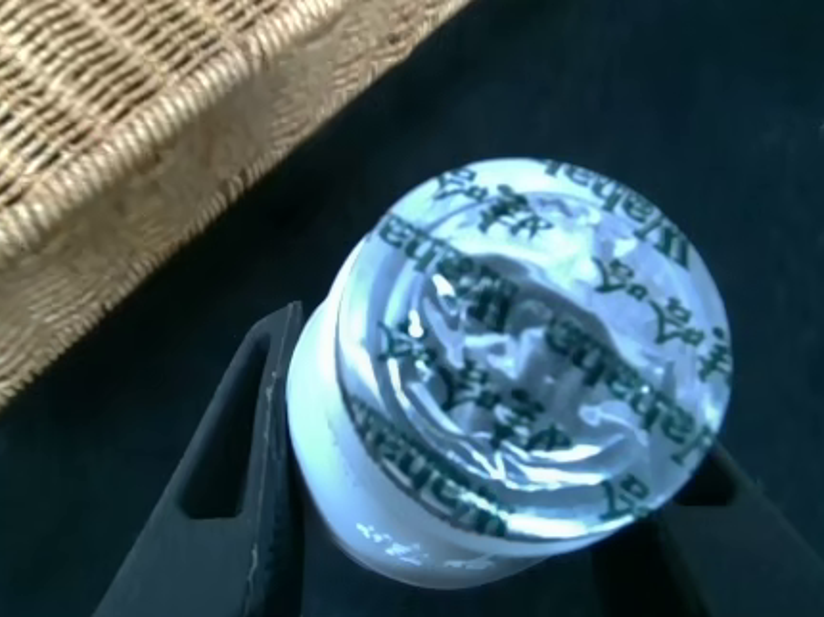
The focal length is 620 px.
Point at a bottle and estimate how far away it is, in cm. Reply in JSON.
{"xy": [510, 372], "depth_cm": 6.5}
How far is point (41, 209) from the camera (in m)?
0.134
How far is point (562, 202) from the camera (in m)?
0.070
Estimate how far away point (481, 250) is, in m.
0.068
